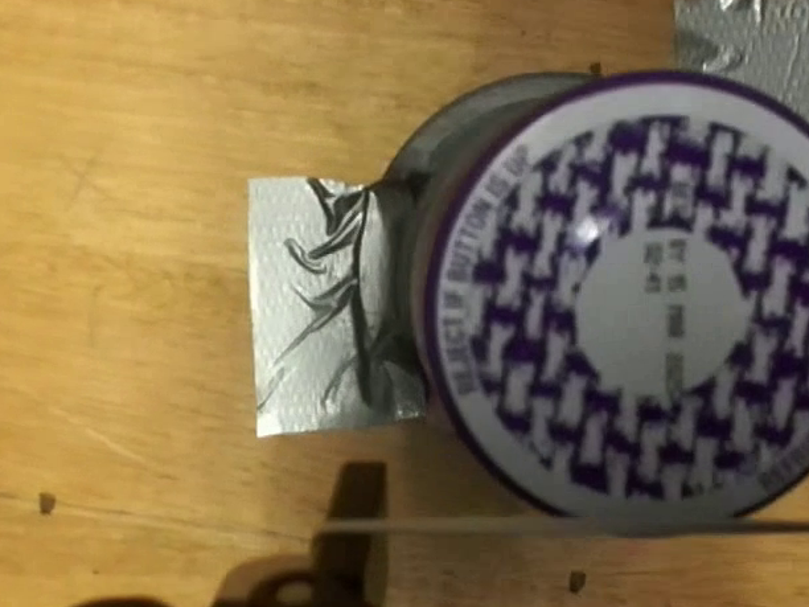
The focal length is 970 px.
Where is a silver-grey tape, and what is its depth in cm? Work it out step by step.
Pixel: (337, 380)
Endpoints: (328, 180), (341, 427)
Size in pixels = sqrt((341 - 328)^2 + (427 - 180)^2) = 247 px
Actual size: about 6.8 cm
Distance from the camera = focal length * actual size / size in pixels = 970 * 6.8 / 247 = 26.7 cm
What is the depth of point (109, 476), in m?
0.274
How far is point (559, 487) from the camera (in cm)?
13.8
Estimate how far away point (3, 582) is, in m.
0.278
